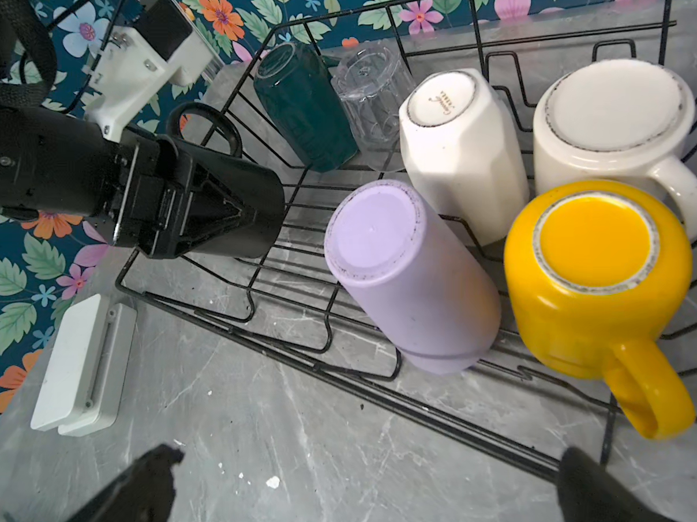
**Dragging the mouse pointer from the dark green mug at (297, 95) to the yellow mug at (597, 254) in this image, which way would it move, left or right? Answer in JSON.**
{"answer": "right"}

**If this shot were printed on clear film and looked at from the front, would the lilac tumbler appear on the left or right of the plain white mug at (617, 112)? Answer in JSON.**
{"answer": "left"}

**Suppose the frame were flipped horizontally; would the plain white mug at (617, 112) then be leftward of the lilac tumbler? Answer in JSON.**
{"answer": "yes"}

**Which fits the blank to make this true, farther from or closer to: 'the dark green mug at (297, 95) is ___ the camera than the lilac tumbler'? Answer in JSON.**
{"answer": "farther from"}

**If a robot wrongly reported which side of the dark green mug at (297, 95) the yellow mug at (597, 254) is on, what did it report, right or left? Answer in JSON.**
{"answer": "left"}

